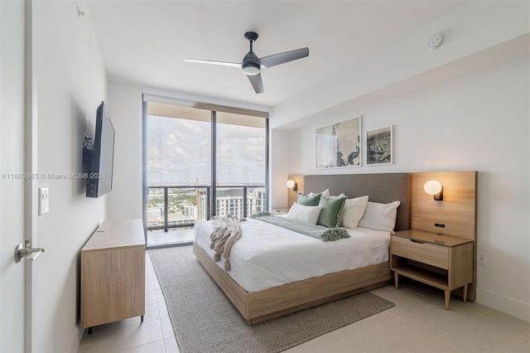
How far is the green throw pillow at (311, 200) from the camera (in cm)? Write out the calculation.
Opposite edges: (297, 200), (320, 199)
Actual span ≈ 35.8 cm
Apparent span = √((320 - 297)² + (200 - 199)²) = 23 px
Focal length ≈ 260 px
Depth = focal length × actual span / apparent span = 260 × 35.8 / 23 = 404.7 cm
